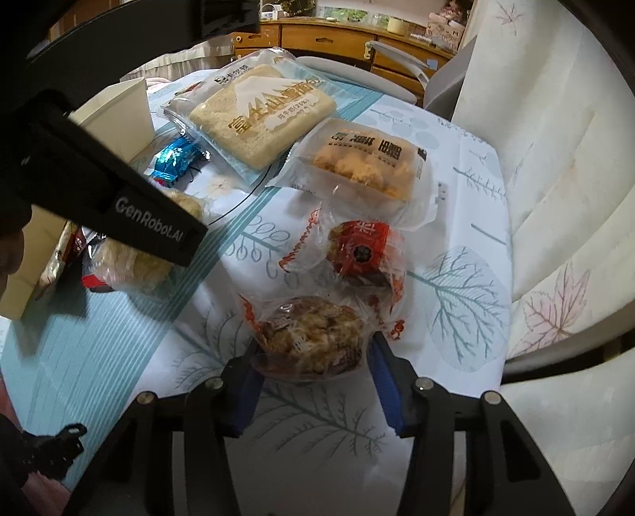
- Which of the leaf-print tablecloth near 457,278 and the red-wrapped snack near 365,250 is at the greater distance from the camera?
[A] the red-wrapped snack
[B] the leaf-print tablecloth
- B
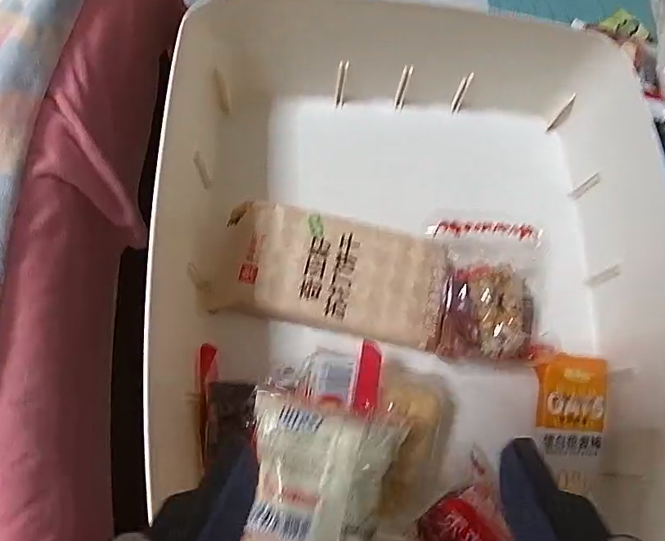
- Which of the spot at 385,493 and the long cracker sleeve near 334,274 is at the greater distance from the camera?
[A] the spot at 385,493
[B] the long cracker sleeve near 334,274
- B
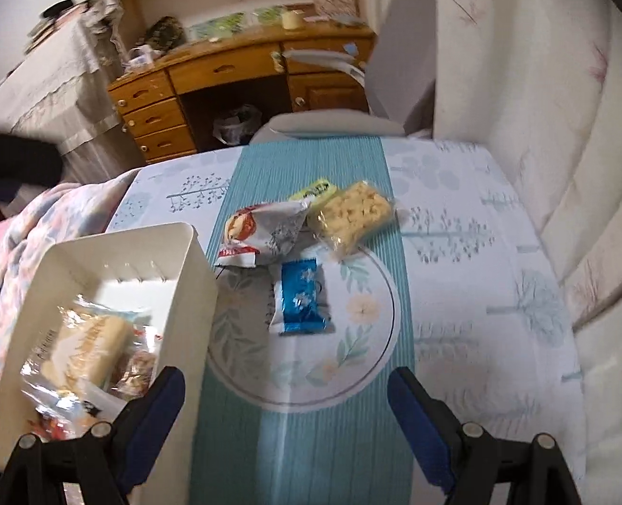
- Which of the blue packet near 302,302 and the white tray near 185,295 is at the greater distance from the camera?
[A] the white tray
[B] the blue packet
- B
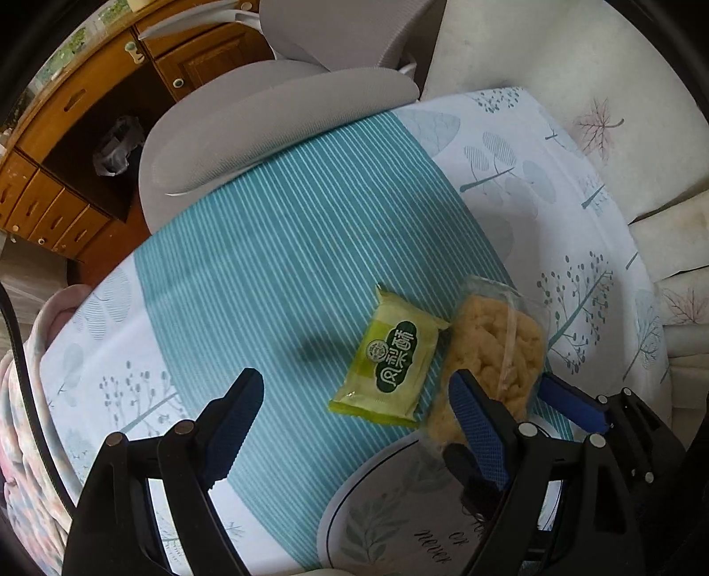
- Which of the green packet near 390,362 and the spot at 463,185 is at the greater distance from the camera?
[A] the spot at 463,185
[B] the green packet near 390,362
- A
